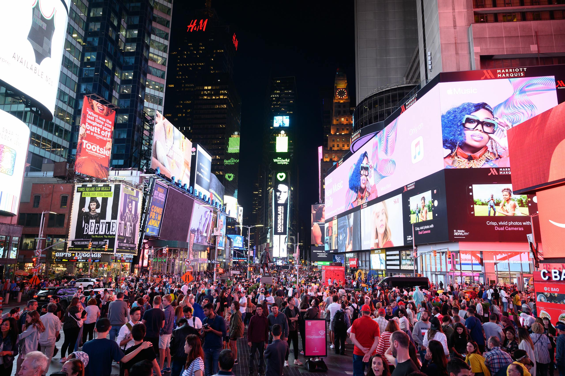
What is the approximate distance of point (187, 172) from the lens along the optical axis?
6375cm

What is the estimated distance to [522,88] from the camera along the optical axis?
37062 mm

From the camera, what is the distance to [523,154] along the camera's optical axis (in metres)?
17.9

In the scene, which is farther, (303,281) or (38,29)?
(303,281)

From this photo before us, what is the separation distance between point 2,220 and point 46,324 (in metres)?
32.4

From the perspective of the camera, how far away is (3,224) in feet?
110

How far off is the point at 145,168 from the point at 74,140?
1454 centimetres

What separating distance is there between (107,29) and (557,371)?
86104 mm

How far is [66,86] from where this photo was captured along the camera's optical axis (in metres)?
66.0

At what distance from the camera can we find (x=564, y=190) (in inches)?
640

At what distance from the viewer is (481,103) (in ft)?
121

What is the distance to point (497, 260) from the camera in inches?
1384

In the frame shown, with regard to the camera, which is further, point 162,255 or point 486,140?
point 162,255

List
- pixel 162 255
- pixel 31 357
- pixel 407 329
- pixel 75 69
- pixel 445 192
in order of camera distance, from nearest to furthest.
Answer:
pixel 31 357 < pixel 407 329 < pixel 445 192 < pixel 162 255 < pixel 75 69

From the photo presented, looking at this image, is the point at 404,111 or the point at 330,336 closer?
the point at 330,336

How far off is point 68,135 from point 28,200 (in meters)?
25.3

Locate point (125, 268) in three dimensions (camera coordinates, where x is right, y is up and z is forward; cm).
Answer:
(-2019, -1033, 4716)

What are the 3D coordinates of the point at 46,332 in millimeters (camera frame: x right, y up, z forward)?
(-5441, -3319, 8469)

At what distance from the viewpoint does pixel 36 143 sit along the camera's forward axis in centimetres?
5872

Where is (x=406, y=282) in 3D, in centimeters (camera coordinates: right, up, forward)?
(999, -757, 2955)

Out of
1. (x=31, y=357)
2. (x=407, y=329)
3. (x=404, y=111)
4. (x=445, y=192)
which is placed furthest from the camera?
(x=404, y=111)

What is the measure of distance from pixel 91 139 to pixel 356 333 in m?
38.9

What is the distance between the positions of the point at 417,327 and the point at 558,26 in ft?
174
